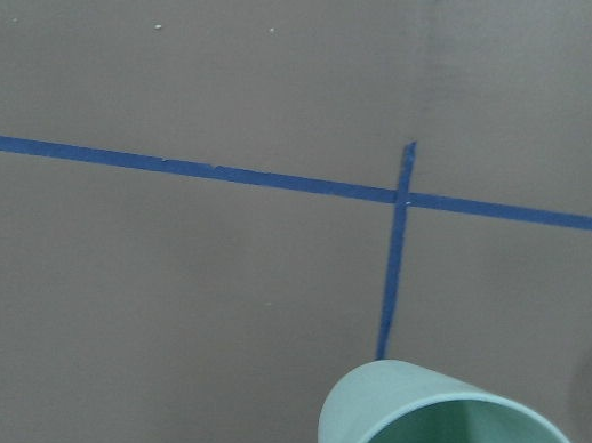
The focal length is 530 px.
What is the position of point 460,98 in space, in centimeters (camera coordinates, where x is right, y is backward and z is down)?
(11.7, -38.2, -8.8)

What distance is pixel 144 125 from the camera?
36.1 cm

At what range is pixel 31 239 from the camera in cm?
34.9

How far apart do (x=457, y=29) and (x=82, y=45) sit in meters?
0.263

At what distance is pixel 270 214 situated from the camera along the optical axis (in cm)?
36.5

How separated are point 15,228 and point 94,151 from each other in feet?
0.239

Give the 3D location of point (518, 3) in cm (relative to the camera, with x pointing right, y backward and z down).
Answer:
(16.2, -39.0, -15.8)

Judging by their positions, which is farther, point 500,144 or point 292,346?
point 500,144

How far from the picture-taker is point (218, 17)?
14.59 inches

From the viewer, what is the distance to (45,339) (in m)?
0.346

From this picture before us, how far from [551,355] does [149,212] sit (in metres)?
0.299

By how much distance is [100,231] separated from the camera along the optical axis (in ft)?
1.160

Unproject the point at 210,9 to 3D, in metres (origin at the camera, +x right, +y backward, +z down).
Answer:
(-0.059, -0.370, -0.147)

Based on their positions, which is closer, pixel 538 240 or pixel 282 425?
pixel 282 425

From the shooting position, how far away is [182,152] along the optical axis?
36.2cm

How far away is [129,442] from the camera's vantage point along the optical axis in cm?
34.6

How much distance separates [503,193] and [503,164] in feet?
0.067

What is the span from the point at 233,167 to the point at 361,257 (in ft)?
0.355

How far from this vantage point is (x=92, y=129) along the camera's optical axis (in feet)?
1.174

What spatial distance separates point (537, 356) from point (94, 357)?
30.6 centimetres

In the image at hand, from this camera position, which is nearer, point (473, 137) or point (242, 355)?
point (242, 355)
